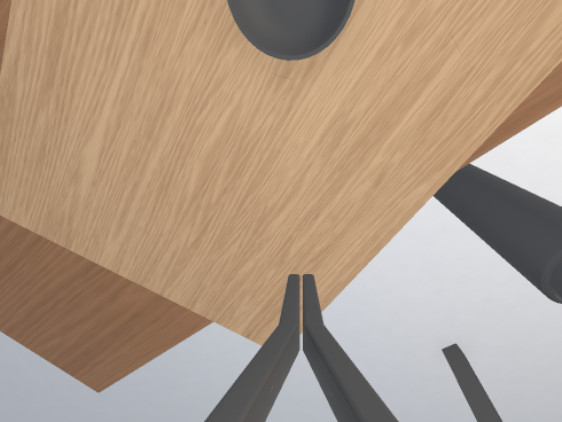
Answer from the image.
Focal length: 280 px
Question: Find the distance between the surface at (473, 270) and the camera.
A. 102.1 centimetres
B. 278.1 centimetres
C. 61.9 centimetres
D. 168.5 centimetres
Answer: A. 102.1 centimetres

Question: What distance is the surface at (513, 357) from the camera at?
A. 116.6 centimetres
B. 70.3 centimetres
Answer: A. 116.6 centimetres

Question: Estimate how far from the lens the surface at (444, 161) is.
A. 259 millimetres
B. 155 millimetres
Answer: A. 259 millimetres

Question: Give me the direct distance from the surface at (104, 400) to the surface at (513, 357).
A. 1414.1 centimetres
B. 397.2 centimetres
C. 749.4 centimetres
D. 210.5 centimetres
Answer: D. 210.5 centimetres

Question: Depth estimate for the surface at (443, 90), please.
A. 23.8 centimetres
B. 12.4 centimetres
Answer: A. 23.8 centimetres

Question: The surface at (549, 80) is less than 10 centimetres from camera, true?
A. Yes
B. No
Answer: B. No

